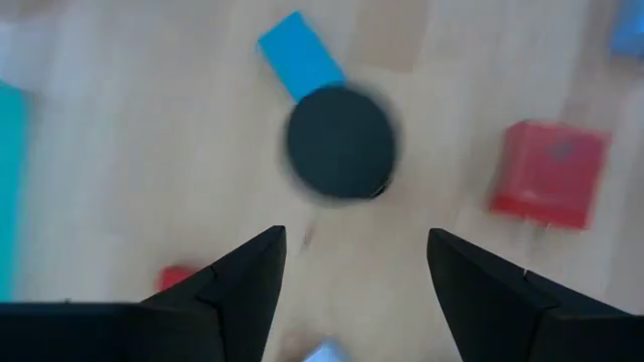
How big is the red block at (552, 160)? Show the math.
True span: about 5.8 cm
Edges: (537, 222), (561, 123)
Span in the image = sqrt((561 - 537)^2 + (222 - 123)^2) = 102 px
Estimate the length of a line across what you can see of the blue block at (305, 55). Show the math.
True span: about 3.7 cm
Edges: (276, 76), (322, 44)
Span in the image = sqrt((322 - 276)^2 + (76 - 44)^2) = 56 px
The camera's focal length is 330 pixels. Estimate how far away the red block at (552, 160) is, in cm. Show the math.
Distance = focal length * true span / span in the image = 330 * 5.8 / 102 = 18.8 cm
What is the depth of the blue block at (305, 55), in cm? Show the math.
Distance = focal length * true span / span in the image = 330 * 3.7 / 56 = 21.8 cm
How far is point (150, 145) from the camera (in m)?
0.25
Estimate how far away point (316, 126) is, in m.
0.13
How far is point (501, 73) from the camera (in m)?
0.21
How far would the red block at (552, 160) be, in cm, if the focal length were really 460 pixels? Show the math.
Distance = focal length * true span / span in the image = 460 * 5.8 / 102 = 26.2 cm
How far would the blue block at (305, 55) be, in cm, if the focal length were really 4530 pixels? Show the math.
Distance = focal length * true span / span in the image = 4530 * 3.7 / 56 = 299.3 cm
